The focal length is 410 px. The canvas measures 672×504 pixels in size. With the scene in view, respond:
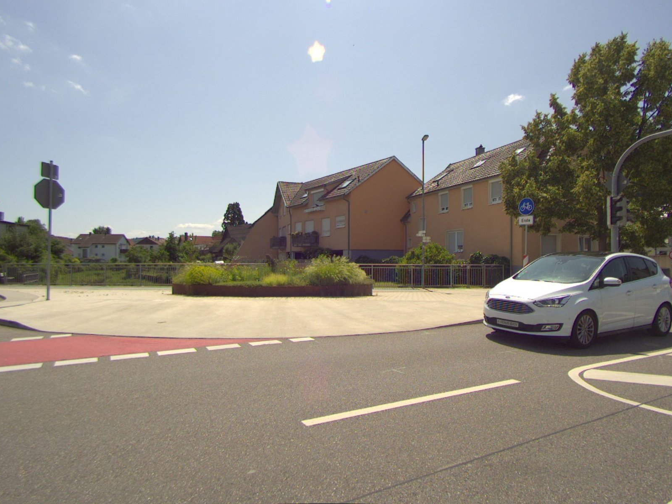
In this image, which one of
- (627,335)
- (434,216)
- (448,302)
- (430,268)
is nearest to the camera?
(627,335)

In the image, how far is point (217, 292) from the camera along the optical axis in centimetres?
1303

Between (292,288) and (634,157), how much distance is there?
14.8 m

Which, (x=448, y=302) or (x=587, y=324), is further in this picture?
(x=448, y=302)

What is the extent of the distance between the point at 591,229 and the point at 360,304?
13179mm

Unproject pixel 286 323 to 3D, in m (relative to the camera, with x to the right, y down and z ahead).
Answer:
(-1.02, 1.42, 8.55)

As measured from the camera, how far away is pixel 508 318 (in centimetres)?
770

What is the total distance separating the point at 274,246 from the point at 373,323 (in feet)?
144

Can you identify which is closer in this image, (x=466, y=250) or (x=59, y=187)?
(x=59, y=187)

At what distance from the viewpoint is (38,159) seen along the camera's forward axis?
42.0 feet

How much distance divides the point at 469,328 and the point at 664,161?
43.4 ft

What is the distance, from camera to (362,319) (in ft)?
30.0

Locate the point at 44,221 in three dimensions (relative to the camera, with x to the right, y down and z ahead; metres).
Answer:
(-9.15, -0.91, 12.83)

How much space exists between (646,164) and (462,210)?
43.7ft

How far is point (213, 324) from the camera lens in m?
8.11

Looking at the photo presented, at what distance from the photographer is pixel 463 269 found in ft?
85.6

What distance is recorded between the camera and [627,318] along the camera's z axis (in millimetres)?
7785

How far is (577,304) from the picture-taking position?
280 inches

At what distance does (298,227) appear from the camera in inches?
1638

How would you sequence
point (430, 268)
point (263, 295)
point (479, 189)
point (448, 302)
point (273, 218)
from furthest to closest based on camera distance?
point (273, 218)
point (479, 189)
point (430, 268)
point (263, 295)
point (448, 302)

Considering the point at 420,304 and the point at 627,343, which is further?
the point at 420,304

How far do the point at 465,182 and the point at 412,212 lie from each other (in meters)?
6.70

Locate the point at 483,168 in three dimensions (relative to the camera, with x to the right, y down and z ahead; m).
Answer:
(9.77, -5.32, 27.68)
